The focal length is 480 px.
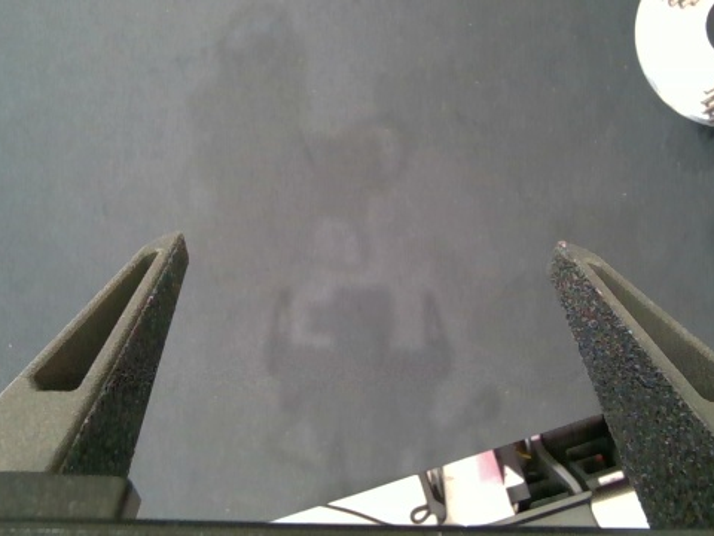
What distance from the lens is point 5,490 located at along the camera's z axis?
0.056 metres

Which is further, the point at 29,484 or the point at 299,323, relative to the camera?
the point at 299,323

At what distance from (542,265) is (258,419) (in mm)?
238

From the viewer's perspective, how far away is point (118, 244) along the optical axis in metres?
0.352

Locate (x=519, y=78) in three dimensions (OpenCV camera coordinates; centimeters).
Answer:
(11.7, -13.7, 35.4)

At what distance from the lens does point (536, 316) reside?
35.9 centimetres

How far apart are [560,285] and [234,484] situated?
0.315m

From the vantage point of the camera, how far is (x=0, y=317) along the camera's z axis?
13.75 inches

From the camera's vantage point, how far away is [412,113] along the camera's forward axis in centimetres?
35.4

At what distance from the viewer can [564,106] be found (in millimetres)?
355

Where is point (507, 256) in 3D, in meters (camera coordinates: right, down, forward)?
(0.109, -0.008, 0.358)

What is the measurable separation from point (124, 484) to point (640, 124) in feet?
1.309

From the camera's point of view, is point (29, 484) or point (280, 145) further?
point (280, 145)

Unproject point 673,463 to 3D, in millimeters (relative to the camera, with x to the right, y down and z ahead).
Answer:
(52, 32, 82)

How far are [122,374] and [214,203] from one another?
0.941 feet

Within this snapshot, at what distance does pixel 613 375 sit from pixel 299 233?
0.277 metres

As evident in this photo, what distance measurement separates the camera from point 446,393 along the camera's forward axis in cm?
36.0

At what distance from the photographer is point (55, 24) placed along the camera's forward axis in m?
0.346

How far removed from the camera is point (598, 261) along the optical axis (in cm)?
11.6

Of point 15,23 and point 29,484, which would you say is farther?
point 15,23

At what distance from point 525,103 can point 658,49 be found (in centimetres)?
9.6
